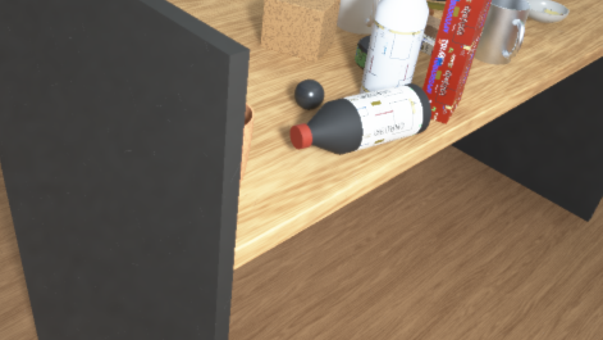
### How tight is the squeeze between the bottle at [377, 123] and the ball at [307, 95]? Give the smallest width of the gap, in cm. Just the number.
4.6

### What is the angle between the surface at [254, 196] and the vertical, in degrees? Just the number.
90

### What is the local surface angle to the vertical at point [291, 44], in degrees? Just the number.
0

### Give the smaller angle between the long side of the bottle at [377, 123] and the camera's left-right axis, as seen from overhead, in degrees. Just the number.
32

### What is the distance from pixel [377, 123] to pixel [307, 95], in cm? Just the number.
12.1

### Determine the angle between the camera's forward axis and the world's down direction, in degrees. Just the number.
54

